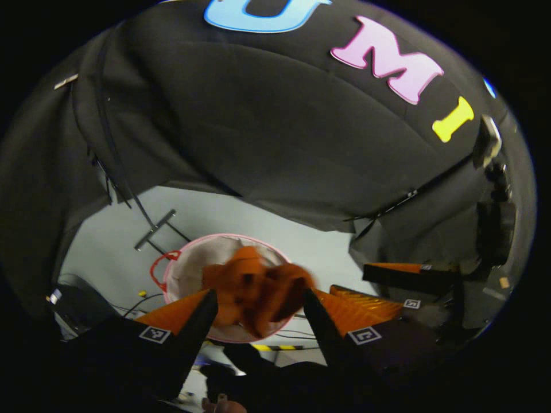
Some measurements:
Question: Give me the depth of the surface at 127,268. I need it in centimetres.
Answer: 59.6 centimetres.

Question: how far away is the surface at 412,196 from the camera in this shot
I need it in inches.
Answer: 24.8 inches.

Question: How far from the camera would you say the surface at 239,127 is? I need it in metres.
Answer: 0.555 metres.

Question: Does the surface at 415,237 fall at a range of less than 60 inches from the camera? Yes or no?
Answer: Yes.

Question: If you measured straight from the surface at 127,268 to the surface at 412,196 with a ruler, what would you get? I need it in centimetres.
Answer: 131.9 centimetres.

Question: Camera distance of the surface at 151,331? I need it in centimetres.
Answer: 6.1 centimetres.

